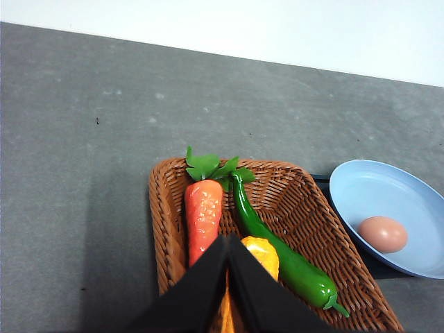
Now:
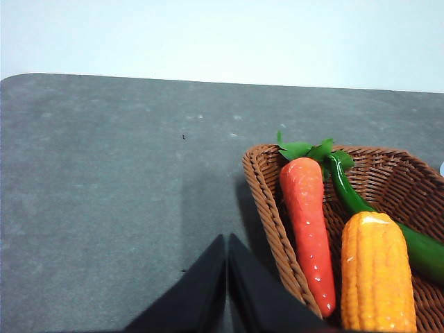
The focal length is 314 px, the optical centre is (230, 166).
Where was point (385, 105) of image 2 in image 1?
[307, 88]
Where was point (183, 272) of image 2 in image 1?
[82, 291]
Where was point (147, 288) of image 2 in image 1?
[46, 310]
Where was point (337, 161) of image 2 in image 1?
[239, 179]
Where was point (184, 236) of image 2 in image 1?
[88, 249]
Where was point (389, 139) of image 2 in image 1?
[300, 132]
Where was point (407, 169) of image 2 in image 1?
[299, 184]
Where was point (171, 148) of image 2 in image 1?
[81, 137]
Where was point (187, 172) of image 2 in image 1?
[97, 169]
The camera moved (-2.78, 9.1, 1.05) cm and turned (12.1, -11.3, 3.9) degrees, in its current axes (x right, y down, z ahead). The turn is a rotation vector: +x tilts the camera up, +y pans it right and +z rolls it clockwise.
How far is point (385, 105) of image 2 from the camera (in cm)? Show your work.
In image 1: (307, 88)
Lens distortion: small
Corrected for the turn = (307, 88) rotated by (-12.1, 11.3, -3.9) degrees = (370, 146)
Disparity in y = 146 - 105 = 41 px
Pixels from centre = 146 - 166 = -20 px
Depth = (focal length · move down - pixels from centre · move ahead) / disparity = (314 · 9.1 - (-20) · 1.05) / 41 = (2857.4 - (-21)) / 41 = 2878.4 / 41 = 70.2 cm
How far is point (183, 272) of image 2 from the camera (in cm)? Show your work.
In image 1: (82, 291)
Lens distortion: small
Corrected for the turn = (82, 291) rotated by (-12.1, 11.3, -3.9) degrees = (151, 372)
Disparity in y = 372 - 272 = 100 px
Pixels from centre = 372 - 166 = 206 px
Depth = (focal length · move down - pixels from centre · move ahead) / disparity = (314 · 9.1 - 206 · 1.05) / 100 = (2857.4 - 216.3) / 100 = 2641.1 / 100 = 26.4 cm
